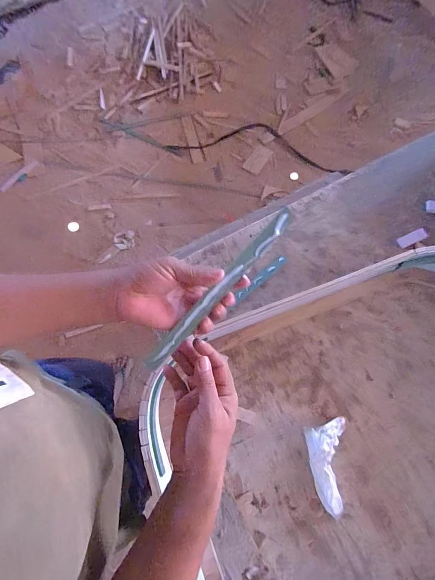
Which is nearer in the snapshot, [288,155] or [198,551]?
[198,551]

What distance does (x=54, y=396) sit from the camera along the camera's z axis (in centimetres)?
34.1

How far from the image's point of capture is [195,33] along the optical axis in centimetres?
160.4

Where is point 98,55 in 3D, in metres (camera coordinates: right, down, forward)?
(-0.647, -1.280, 1.586)

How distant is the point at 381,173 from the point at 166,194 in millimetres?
1162

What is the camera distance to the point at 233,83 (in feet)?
5.370

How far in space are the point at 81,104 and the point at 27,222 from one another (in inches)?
27.90

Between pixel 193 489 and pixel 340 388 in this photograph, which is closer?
pixel 193 489

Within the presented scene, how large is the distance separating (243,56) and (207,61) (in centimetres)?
20.7

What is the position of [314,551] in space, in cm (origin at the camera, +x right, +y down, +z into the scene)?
(16.1, 43.5, 48.4)

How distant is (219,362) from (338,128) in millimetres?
1669

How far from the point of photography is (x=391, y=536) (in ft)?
1.590

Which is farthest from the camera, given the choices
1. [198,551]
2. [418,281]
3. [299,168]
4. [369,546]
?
[299,168]

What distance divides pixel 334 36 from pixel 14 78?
1.835 m

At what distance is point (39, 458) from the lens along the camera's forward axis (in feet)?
0.843

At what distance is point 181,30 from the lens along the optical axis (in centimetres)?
160.3

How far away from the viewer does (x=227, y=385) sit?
0.365 m

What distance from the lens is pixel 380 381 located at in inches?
21.93

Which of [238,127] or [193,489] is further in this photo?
[238,127]

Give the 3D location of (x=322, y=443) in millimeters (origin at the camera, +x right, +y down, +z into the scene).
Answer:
(174, 254, 482)

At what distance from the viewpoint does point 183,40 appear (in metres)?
1.621

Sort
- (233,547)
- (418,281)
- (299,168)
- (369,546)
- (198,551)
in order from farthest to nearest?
(299,168)
(233,547)
(418,281)
(369,546)
(198,551)

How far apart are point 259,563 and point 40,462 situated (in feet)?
3.982
